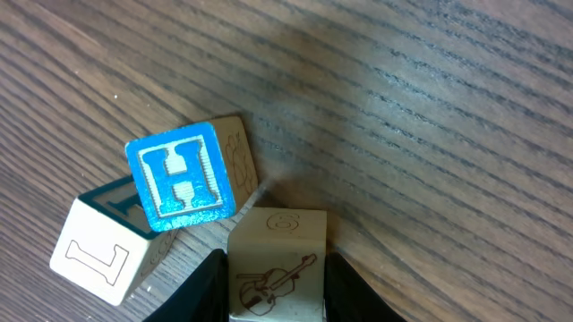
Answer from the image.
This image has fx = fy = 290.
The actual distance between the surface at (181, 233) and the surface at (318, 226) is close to 0.063 m.
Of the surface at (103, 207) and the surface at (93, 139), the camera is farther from the surface at (93, 139).
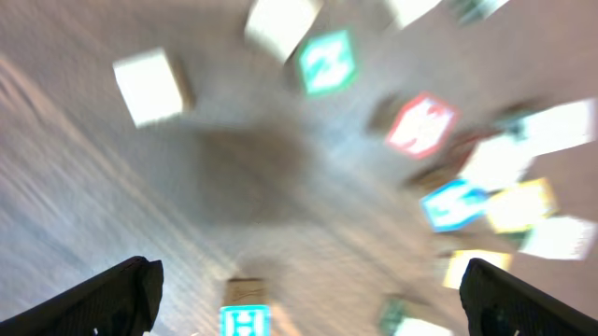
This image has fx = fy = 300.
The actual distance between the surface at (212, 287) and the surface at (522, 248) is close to 0.239 m.
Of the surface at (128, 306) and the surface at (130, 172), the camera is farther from the surface at (130, 172).
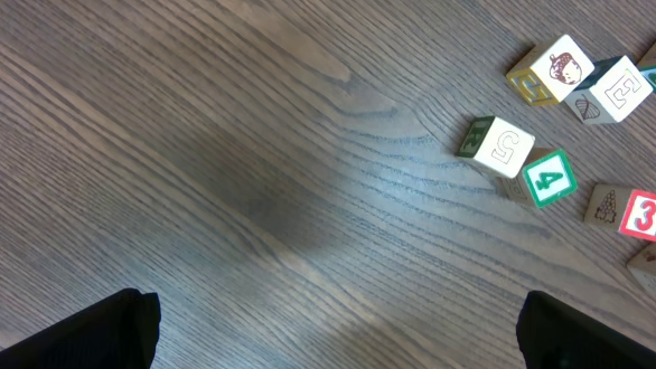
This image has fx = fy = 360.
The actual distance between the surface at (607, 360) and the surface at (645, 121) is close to 0.282 m.
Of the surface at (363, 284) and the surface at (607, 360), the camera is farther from the surface at (363, 284).
